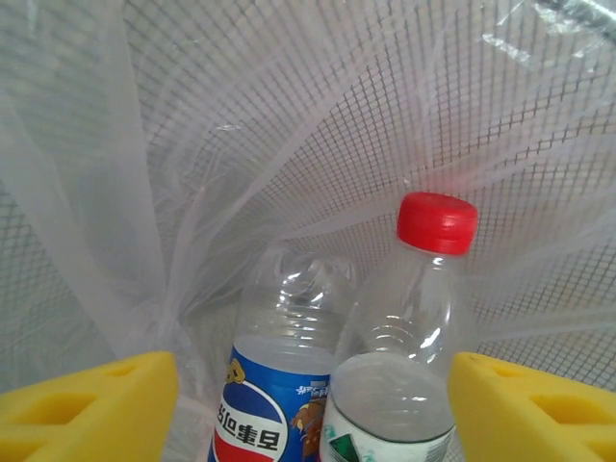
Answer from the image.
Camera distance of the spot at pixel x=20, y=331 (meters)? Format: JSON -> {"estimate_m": 0.243}
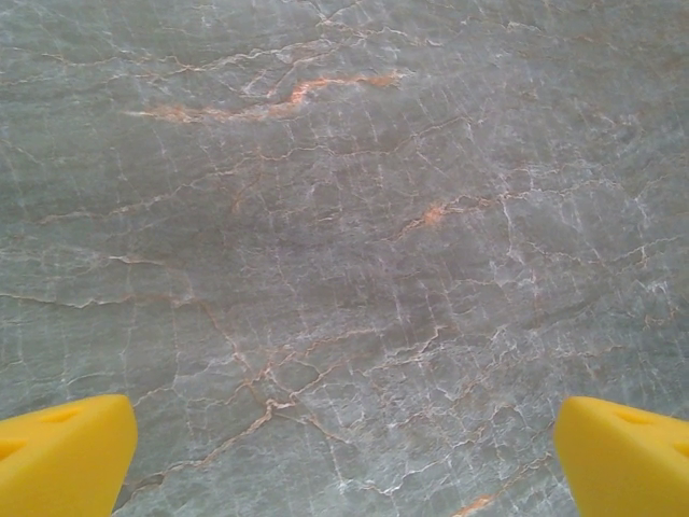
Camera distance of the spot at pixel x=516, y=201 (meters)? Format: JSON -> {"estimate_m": 0.301}
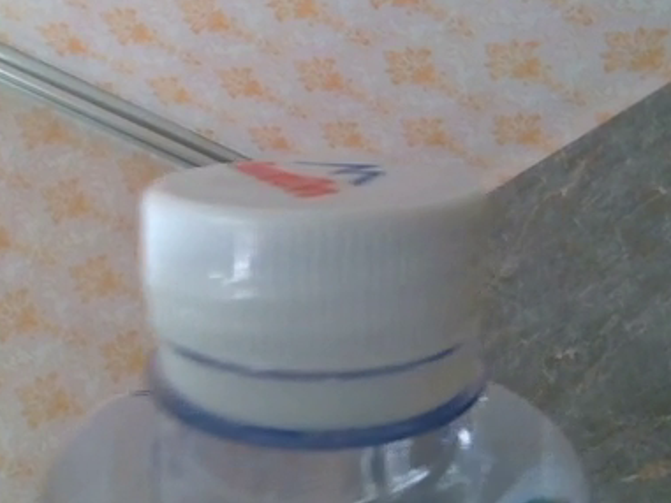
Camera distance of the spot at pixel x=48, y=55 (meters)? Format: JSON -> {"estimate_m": 0.762}
